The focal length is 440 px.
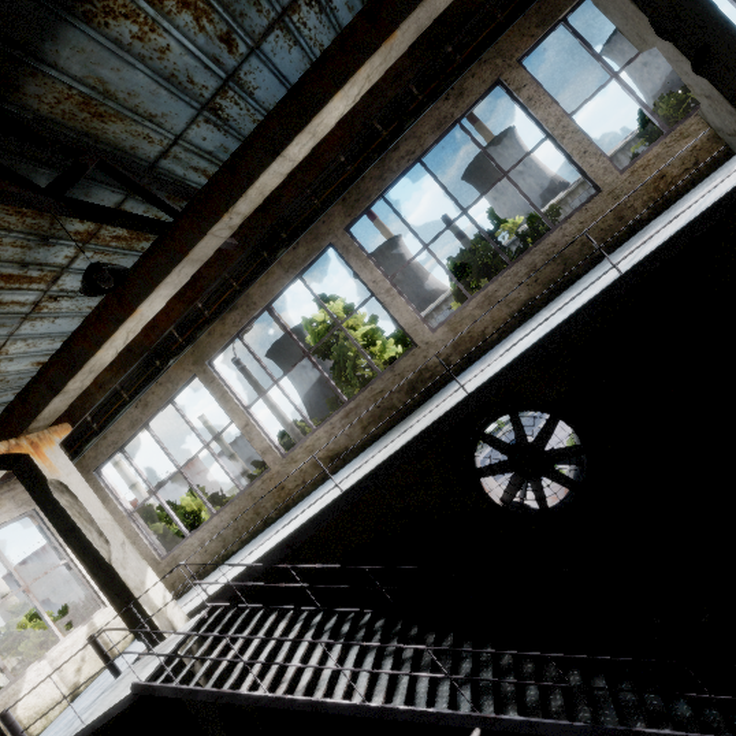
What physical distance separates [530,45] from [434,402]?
6221mm

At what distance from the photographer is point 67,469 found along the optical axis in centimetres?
719

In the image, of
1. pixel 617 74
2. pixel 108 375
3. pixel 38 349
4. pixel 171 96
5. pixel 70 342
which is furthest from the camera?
pixel 108 375

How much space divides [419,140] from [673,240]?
4.66 meters

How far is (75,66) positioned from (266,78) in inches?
106

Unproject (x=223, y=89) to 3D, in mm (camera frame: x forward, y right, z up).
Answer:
(6116, -2058, 4004)

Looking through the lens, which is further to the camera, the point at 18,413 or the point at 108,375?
the point at 108,375

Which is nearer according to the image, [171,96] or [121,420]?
[171,96]

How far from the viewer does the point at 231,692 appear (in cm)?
476

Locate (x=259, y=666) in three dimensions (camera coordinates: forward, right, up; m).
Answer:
(5.06, -1.18, -3.28)

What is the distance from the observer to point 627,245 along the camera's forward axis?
6.70 metres

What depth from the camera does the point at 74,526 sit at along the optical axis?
22.5 ft

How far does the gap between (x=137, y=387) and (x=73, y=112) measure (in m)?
6.10

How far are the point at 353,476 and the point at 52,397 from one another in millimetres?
4600

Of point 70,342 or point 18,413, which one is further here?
point 18,413

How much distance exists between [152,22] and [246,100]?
195cm

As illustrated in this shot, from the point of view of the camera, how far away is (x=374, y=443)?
870 cm

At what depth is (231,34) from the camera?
547cm

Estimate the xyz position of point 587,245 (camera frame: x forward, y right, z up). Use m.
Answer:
(7.25, 3.76, 2.10)

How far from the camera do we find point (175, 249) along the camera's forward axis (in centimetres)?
575

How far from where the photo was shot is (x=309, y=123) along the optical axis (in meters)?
5.08

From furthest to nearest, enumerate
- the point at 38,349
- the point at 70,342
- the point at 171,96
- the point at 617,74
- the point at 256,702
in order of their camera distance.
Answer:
the point at 38,349 → the point at 617,74 → the point at 70,342 → the point at 171,96 → the point at 256,702

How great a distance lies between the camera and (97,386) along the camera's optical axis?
10.2 metres
